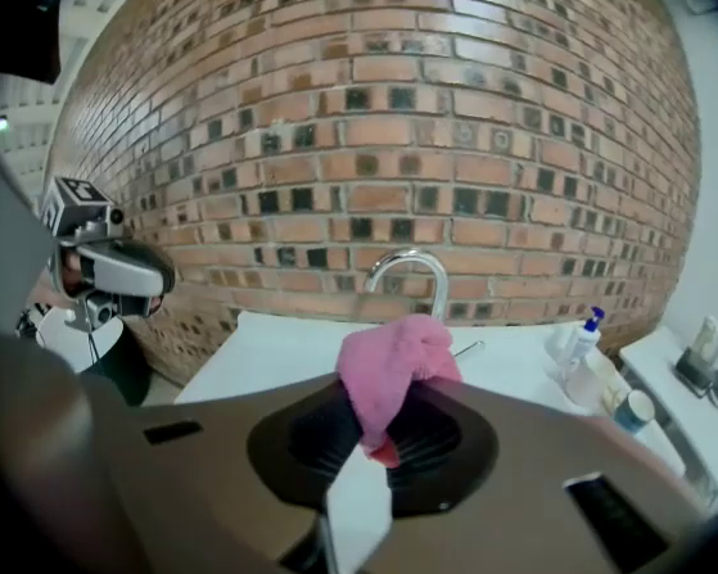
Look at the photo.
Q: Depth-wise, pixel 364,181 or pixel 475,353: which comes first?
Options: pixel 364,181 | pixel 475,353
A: pixel 364,181
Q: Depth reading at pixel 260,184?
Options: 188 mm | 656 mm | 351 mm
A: 351 mm
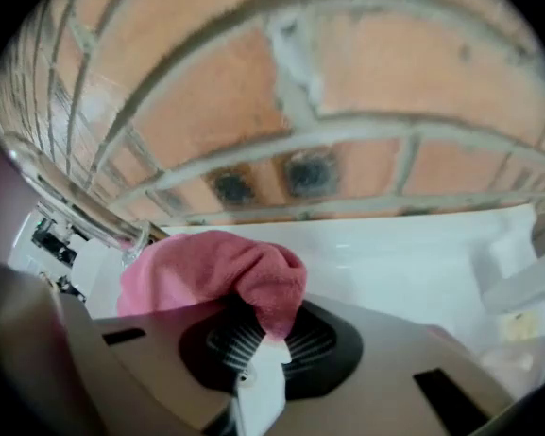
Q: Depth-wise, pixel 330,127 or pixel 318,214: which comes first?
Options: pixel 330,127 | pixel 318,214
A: pixel 330,127
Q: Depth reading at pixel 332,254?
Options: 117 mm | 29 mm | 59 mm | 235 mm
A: 117 mm
